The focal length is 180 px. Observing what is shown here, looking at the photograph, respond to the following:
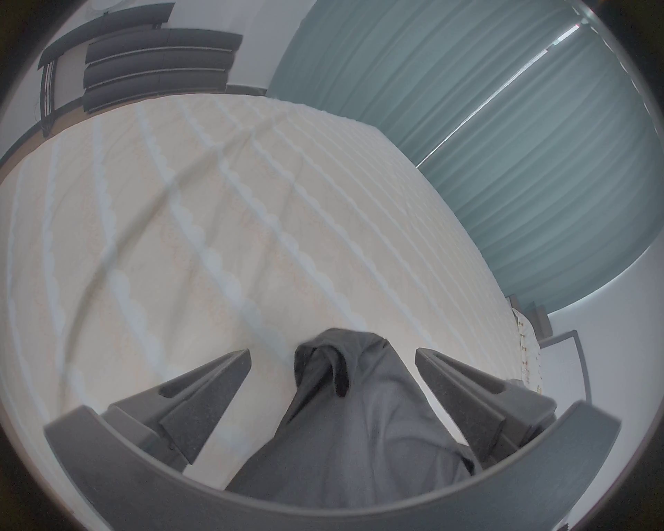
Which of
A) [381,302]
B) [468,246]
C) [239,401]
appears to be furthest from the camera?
[468,246]

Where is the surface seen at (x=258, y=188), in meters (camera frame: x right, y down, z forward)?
(-0.087, -0.093, 0.198)

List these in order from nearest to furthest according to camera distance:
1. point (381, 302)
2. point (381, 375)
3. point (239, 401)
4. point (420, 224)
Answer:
point (239, 401) < point (381, 375) < point (381, 302) < point (420, 224)

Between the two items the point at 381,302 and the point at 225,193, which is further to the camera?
the point at 381,302

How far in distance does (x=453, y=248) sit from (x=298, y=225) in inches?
21.45

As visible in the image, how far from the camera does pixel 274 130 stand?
0.282 m

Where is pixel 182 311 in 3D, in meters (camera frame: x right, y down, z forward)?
(-0.110, 0.035, 0.106)

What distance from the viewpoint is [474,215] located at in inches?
40.52

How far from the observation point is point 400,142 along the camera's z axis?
1068 mm

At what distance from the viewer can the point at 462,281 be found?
44.1 centimetres

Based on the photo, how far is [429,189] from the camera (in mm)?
753

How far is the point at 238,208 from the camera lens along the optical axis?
0.172 metres

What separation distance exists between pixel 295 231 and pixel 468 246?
82.5cm

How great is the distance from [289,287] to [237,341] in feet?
0.219

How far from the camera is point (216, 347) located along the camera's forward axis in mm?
110

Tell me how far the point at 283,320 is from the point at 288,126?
1.278 ft

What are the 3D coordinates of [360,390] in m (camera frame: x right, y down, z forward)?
(0.026, 0.110, 0.137)

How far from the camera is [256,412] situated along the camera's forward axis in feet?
0.336

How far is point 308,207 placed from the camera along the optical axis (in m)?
0.229

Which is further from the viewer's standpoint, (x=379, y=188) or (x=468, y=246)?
(x=468, y=246)

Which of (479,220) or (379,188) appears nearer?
(379,188)

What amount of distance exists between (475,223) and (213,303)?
149.0 centimetres

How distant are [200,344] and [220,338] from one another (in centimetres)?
1.5
